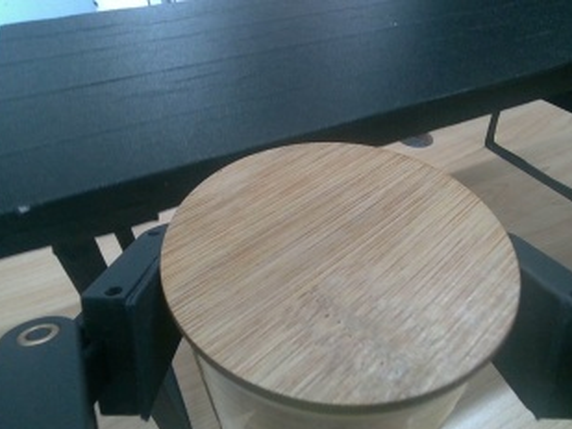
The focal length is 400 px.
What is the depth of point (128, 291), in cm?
6.8
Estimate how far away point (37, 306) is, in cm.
35.0
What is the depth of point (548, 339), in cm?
6.8
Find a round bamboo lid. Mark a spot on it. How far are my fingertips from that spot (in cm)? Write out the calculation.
Where the fingertips would meet: at (326, 244), depth ≈ 11.2 cm
Round bamboo lid: at (334, 241), depth ≈ 6.6 cm
Ahead = object depth − fingertip depth = 6.6 − 11.2 = -4.6 cm
Right of the fingertips ≈ -0.3 cm
Down from the fingertips ≈ -0.3 cm
Straight-line distance = √(ahead² + right² + down²) = √((-4.6)² + (-0.3)² + (-0.3)²) = 4.6 cm
